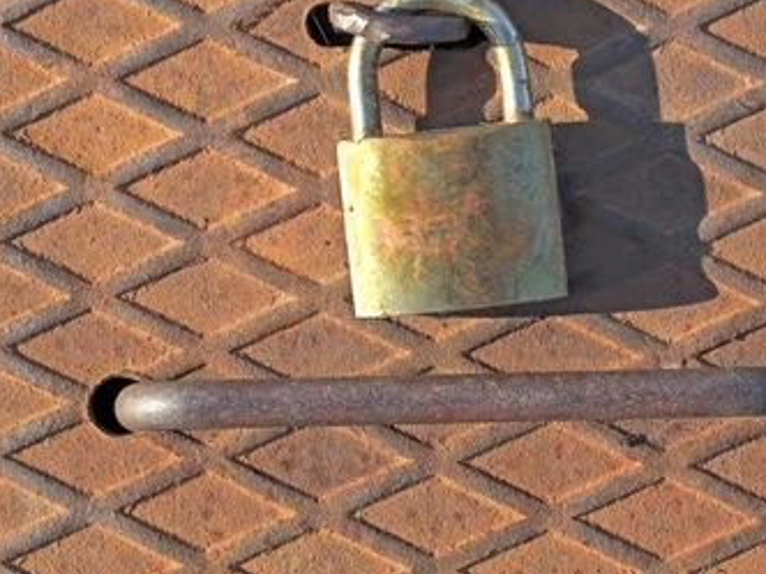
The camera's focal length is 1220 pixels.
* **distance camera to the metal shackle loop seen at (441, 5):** 230 millimeters.
